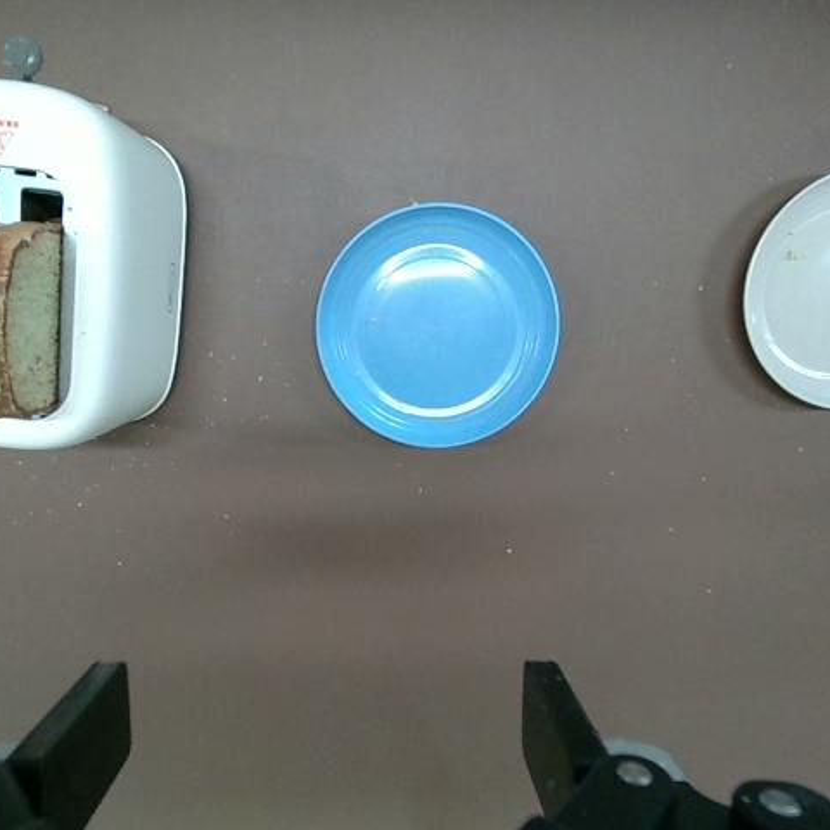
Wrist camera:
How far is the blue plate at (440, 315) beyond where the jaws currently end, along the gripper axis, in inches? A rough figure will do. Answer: 16 inches
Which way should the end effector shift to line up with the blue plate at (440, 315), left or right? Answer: right
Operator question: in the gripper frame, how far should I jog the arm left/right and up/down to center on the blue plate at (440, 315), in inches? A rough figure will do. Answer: right: 3 inches, up: 5 inches
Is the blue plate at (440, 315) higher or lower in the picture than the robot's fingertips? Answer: higher
